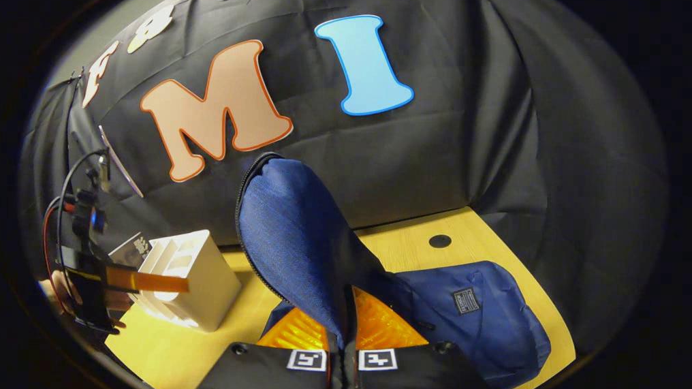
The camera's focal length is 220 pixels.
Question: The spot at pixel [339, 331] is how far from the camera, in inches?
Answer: 3.2 inches.

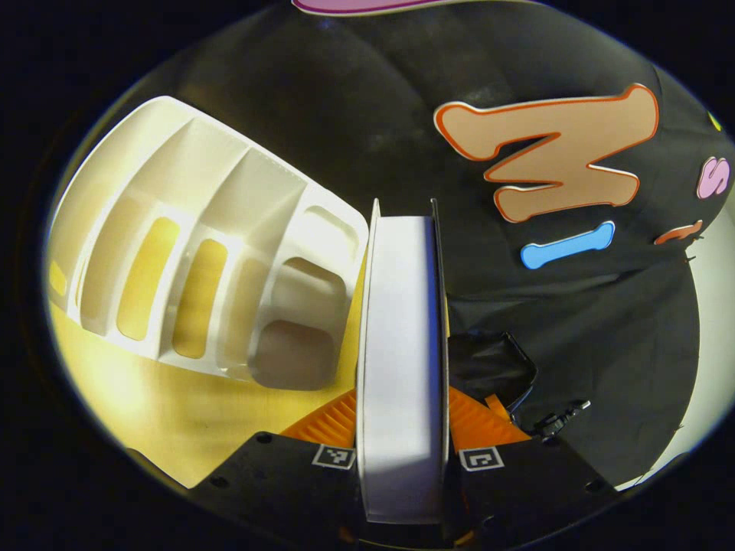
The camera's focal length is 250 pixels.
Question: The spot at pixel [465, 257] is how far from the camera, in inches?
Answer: 21.6 inches.

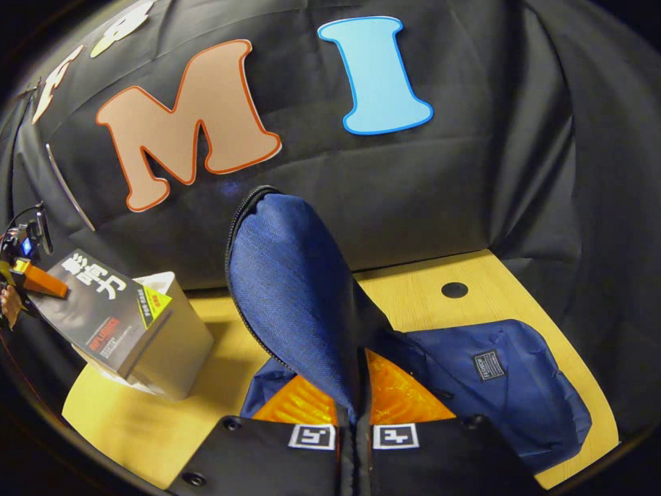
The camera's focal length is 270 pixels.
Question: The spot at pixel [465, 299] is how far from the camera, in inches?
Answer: 19.4 inches.

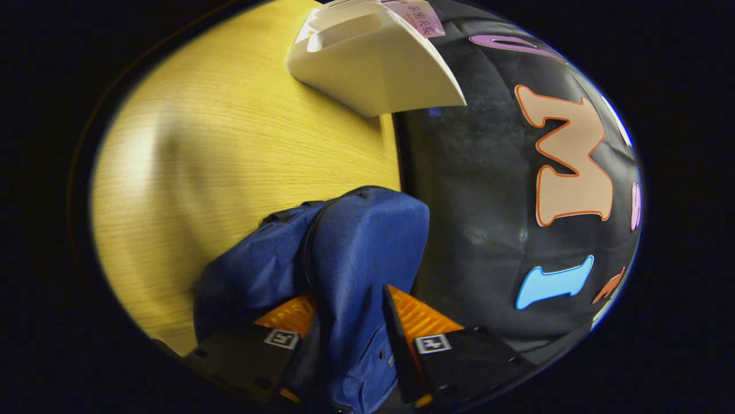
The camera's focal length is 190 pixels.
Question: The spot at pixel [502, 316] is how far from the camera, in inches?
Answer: 17.0 inches.

